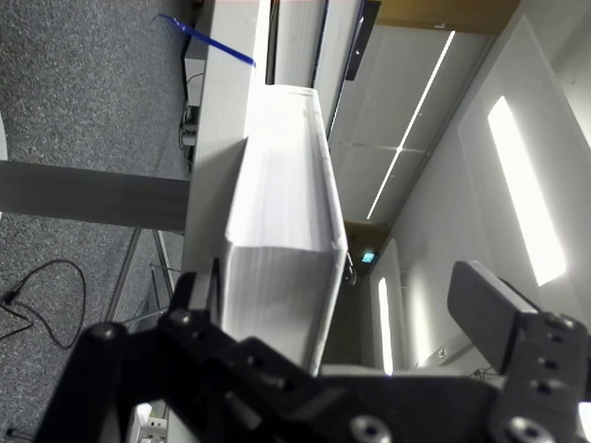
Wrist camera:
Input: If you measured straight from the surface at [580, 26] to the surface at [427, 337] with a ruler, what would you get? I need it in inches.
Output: 113.9
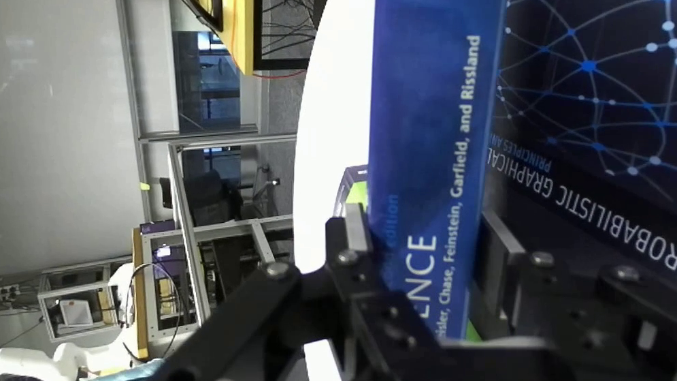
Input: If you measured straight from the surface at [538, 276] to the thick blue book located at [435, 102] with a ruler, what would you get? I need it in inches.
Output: 2.1
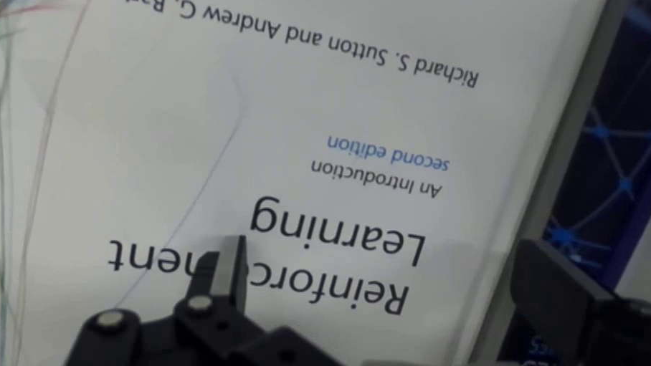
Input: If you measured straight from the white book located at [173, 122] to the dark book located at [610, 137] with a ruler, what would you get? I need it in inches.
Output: 5.3
